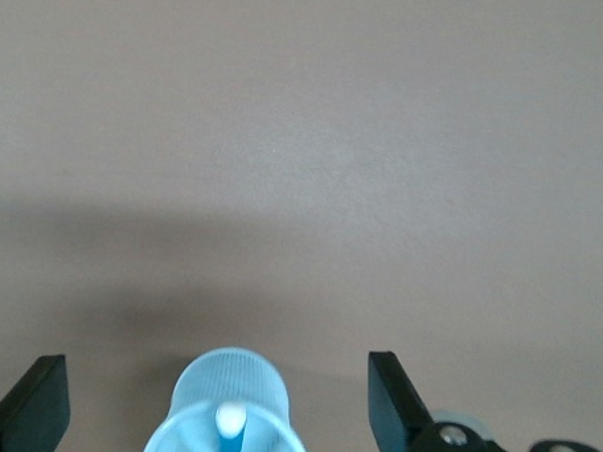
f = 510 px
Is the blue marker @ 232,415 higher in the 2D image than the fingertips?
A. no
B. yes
A
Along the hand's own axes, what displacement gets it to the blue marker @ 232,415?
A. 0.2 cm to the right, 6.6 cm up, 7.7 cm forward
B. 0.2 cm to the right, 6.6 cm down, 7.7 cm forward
B
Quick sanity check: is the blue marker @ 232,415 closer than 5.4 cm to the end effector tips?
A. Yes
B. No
B
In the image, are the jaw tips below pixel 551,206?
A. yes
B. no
A
